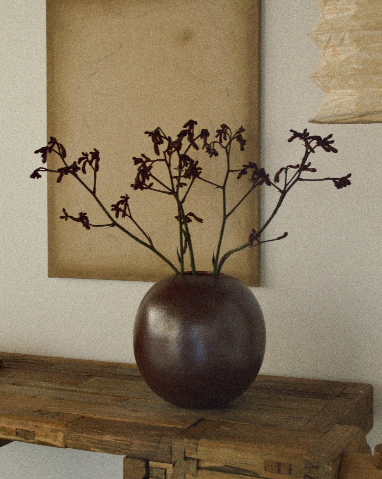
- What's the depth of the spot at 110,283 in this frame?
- Its depth is about 2215 millimeters.
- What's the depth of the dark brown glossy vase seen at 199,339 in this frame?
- Its depth is about 1742 millimeters.
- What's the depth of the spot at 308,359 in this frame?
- Its depth is about 2049 millimeters.
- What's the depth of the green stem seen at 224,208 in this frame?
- Its depth is about 1909 millimeters.
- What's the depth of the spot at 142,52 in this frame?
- Its depth is about 2130 millimeters.
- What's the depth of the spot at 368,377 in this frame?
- Its depth is about 1997 millimeters.
